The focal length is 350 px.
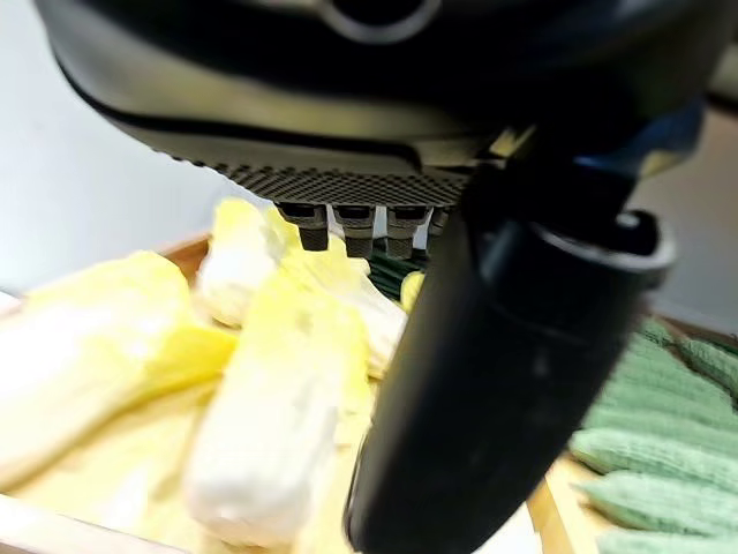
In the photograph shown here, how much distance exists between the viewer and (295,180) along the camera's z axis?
0.078 m

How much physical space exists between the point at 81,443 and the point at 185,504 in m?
0.075

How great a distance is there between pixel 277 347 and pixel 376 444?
182 millimetres

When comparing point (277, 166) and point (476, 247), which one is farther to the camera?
point (277, 166)

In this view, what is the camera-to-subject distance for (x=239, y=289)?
342mm

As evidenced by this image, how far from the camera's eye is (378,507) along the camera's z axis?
65 millimetres

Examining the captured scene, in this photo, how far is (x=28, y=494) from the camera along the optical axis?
0.506ft

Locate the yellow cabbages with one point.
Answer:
[277,392]

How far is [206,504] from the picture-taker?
166 millimetres

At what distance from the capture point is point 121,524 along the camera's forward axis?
0.162 m

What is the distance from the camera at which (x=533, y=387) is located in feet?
0.158

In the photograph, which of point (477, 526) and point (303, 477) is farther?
point (303, 477)

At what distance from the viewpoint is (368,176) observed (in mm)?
71

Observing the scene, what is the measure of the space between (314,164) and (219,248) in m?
0.363

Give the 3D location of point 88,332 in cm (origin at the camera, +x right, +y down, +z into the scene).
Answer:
(-18.1, 2.5, 21.1)

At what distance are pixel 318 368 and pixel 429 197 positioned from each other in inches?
7.03

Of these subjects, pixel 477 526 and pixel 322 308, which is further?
pixel 322 308

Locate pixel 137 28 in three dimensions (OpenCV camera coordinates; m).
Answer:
(-0.027, -0.029, 0.038)
